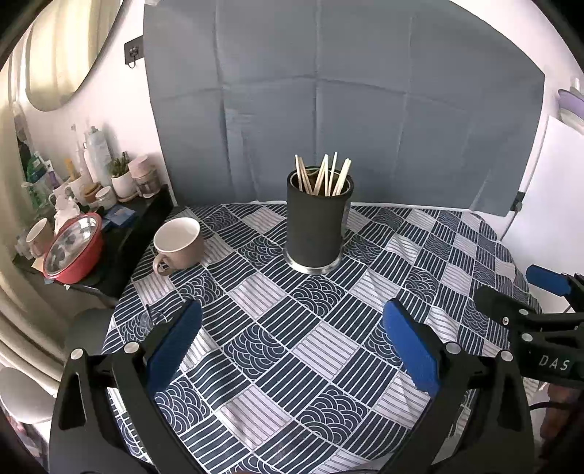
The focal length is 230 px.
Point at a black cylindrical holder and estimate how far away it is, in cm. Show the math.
Position in the image: (316, 225)
Edges: (287, 220), (342, 225)
Apparent span = sqrt((342 - 287)^2 + (225 - 220)^2) = 55 px
Physical span: about 9.2 cm
Depth = focal length * physical span / apparent span = 230 * 9.2 / 55 = 38.5 cm
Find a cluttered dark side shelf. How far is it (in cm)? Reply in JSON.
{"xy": [120, 222], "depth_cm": 40.2}
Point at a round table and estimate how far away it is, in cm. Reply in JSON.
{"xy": [277, 328], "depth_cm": 33.2}
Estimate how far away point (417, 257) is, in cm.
44.2
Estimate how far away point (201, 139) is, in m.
0.462
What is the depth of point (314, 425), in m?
0.217
